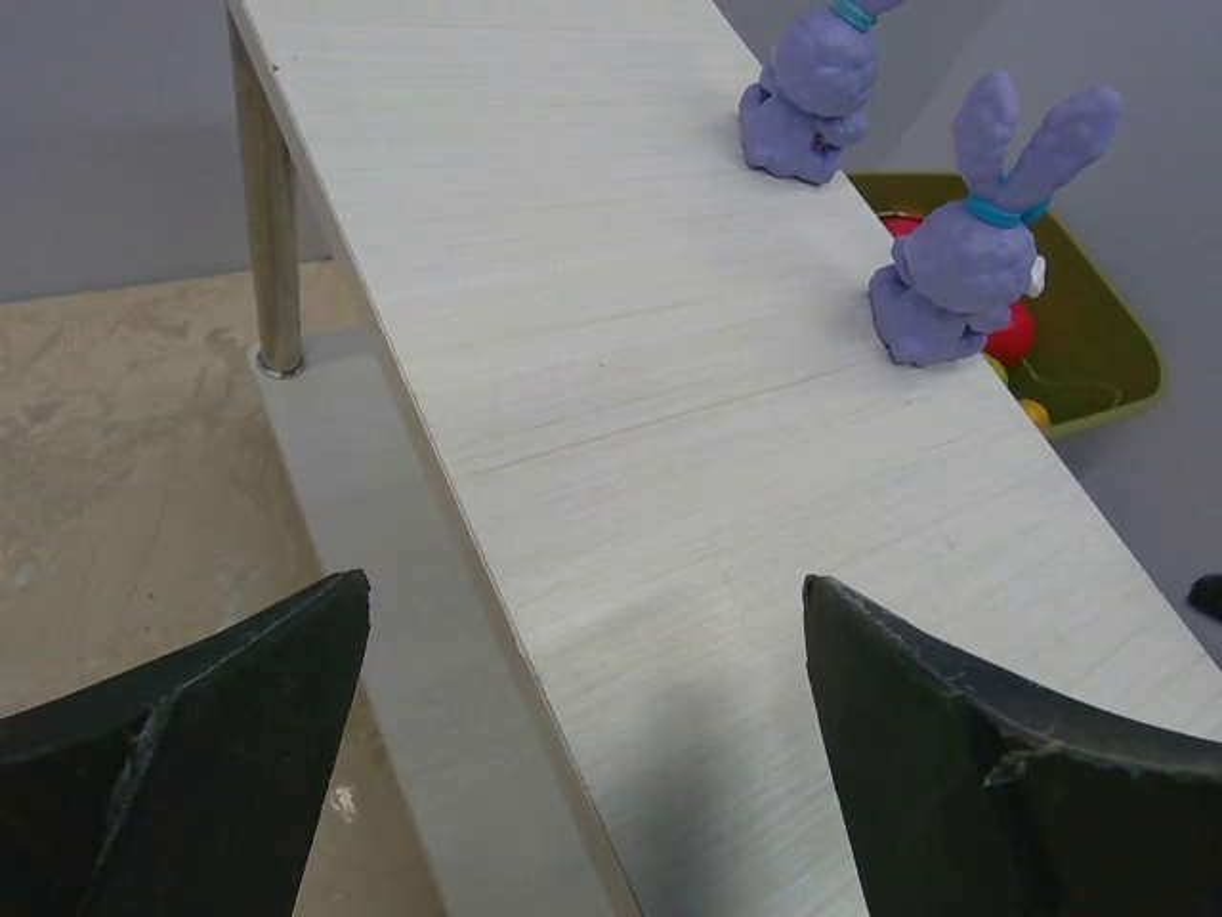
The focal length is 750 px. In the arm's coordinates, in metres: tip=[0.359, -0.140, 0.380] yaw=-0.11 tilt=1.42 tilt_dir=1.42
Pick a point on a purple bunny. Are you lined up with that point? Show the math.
Purple bunny: pixel (951, 285)
Going straight down, the gripper lands at: (557, 623)
Gap right in the image ≈ 0.104 m
Gap up in the image ≈ 0.102 m
Image right, in the arm's axes = (cos(yaw), sin(yaw)) = (cos(-0.11), sin(-0.11)) = (0.994, -0.110)
Image up, in the arm's axes = (-sin(yaw), cos(yaw)) = (0.110, 0.994)
Move = gap right × image right + gap up × image up = 0.104 × (0.994, -0.110) + 0.102 × (0.110, 0.994) = (0.115, 0.090) m
Target = tip + move = (0.359, -0.140) + (0.115, 0.090) = (0.474, -0.050) m
Distance to move = √(0.115² + 0.090²) = 0.146 m
Lined up (within 0.02 m)? 0.146 ≥ 0.02, so no
